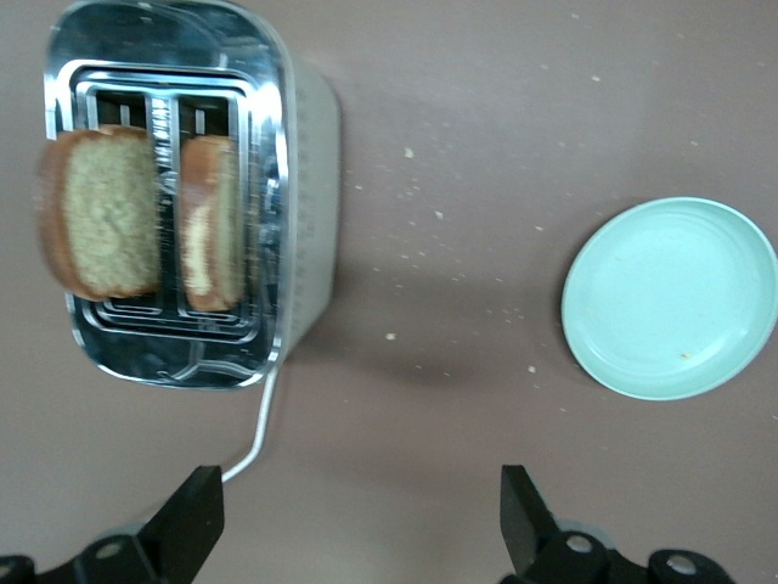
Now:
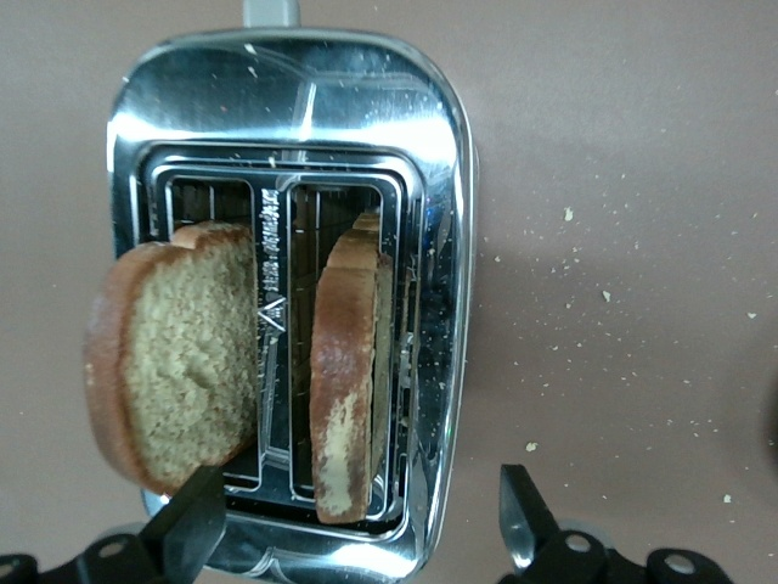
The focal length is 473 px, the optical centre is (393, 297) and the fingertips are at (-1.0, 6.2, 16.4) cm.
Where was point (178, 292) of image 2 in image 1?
[98, 161]
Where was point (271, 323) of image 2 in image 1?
[163, 189]
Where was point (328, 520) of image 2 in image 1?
[196, 300]
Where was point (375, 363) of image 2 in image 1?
[225, 203]
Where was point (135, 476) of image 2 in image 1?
[68, 275]
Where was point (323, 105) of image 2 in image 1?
[193, 43]
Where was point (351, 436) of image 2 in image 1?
[205, 233]
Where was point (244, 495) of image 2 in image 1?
[148, 318]
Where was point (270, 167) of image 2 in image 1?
[160, 84]
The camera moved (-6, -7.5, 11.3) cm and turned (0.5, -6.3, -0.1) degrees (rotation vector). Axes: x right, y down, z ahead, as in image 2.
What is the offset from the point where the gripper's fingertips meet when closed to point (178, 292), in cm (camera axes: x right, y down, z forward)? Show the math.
In image 1: (98, 161)
Lens distortion: small
Without the rotation = (98, 161) rotated by (-0.5, 6.3, 0.1) degrees = (167, 173)
Parallax in y = 173 - 292 = -119 px
Pixels from centre = 173 - 297 = -124 px
Depth = (focal length * move down - pixels from centre * move ahead) / parallax = (473 * (-7.5) - (-124) * 11.3) / (-119) = (-3547.5 - (-1401.2)) / (-119) = -2146.3 / (-119) = 18.0 cm
Right of the camera = (x - centre x) * depth / focal length = (178 - 393) * 18.0 / 473 = -8.2 cm
Down from the camera = (y - centre y) * depth / focal length = (292 - 297) * 18.0 / 473 = -0.2 cm
From the fingertips = (right, down, depth) - fingertips = (-8.2, -0.2, 18.0) - (-1.0, 6.2, 16.4) = (-7.2, -6.4, 1.6) cm
Would closing now pinch that exact spot? no
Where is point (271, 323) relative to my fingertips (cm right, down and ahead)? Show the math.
In image 1: (163, 189)
Lens distortion: small
Without the rotation = (163, 189) rotated by (-0.5, 6.3, 0.1) degrees = (225, 198)
Parallax in y = 198 - 323 = -125 px
Pixels from centre = 198 - 297 = -99 px
Depth = (focal length * move down - pixels from centre * move ahead) / parallax = (473 * (-7.5) - (-99) * 11.3) / (-125) = (-3547.5 - (-1118.7)) / (-125) = -2428.8 / (-125) = 19.4 cm
Right of the camera = (x - centre x) * depth / focal length = (271 - 393) * 19.4 / 473 = -5.0 cm
Down from the camera = (y - centre y) * depth / focal length = (323 - 297) * 19.4 / 473 = 1.1 cm
From the fingertips = (right, down, depth) - fingertips = (-5.0, 1.1, 19.4) - (-1.0, 6.2, 16.4) = (-4.0, -5.1, 3.0) cm
Would closing now pinch that exact spot? no
